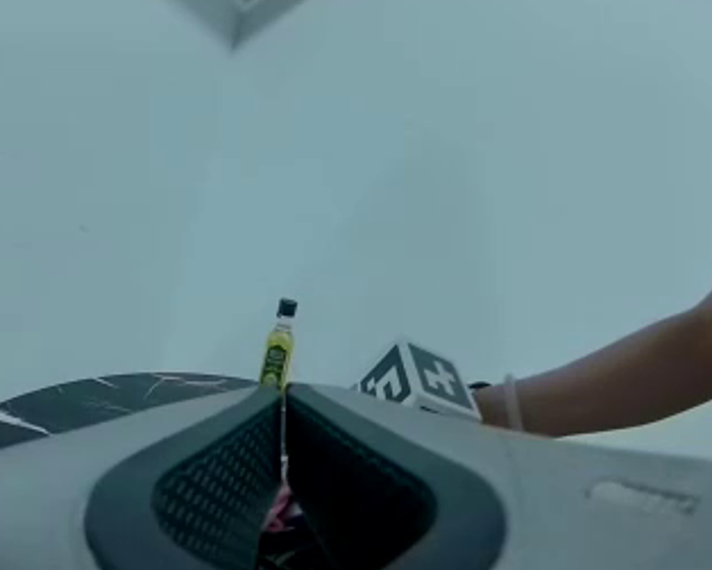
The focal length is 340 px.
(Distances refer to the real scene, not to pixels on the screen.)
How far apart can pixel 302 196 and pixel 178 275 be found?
0.473 meters

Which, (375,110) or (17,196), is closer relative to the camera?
(17,196)

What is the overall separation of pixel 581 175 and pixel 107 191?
1141 mm

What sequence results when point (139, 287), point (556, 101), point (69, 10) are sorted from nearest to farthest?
point (69, 10) < point (556, 101) < point (139, 287)

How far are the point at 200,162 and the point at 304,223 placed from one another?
1.312 ft

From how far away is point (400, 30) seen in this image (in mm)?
804

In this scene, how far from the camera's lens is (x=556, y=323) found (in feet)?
2.665

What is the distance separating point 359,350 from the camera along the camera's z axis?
36.29 inches

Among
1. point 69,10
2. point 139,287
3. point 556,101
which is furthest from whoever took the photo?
point 139,287

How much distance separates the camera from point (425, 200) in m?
0.847

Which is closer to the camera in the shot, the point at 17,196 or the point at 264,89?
the point at 17,196

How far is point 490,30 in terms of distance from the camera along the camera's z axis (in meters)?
0.754

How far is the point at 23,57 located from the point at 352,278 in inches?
35.15

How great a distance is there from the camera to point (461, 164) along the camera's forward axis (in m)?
0.818

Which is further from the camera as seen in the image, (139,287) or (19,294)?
(139,287)

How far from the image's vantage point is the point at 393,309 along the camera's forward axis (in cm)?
89.3

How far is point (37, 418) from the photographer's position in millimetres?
360

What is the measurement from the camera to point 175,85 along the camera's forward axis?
74.8cm

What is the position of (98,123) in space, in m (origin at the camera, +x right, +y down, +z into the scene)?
(-0.566, -0.345, 0.569)

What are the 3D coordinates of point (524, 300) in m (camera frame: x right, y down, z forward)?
(0.406, 0.046, 0.823)

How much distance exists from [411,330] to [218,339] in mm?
567

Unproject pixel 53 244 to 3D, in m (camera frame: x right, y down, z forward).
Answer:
(-0.632, -0.061, 0.551)

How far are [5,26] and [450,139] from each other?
39.29 inches
